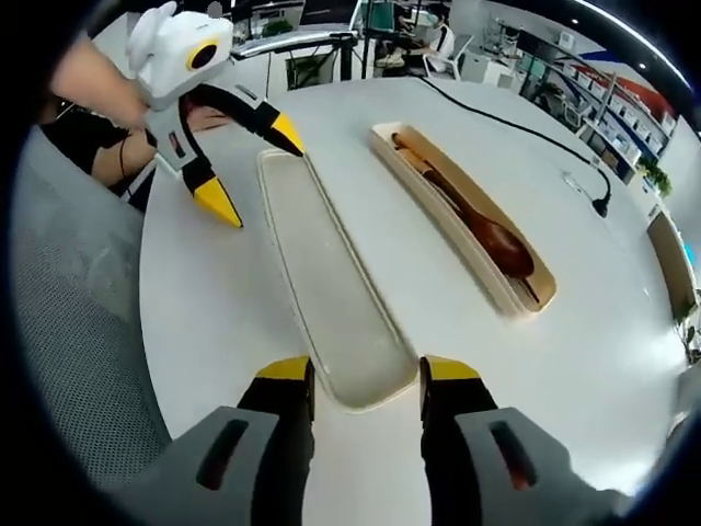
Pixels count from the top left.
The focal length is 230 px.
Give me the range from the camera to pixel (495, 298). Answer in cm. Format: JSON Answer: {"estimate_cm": 15.0}
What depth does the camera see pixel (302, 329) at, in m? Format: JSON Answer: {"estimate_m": 0.132}
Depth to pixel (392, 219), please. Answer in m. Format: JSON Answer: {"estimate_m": 0.189}
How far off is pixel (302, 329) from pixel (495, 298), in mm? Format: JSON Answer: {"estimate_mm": 137}
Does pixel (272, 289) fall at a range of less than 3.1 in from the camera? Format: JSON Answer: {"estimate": false}
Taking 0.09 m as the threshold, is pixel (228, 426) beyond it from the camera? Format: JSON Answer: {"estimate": false}
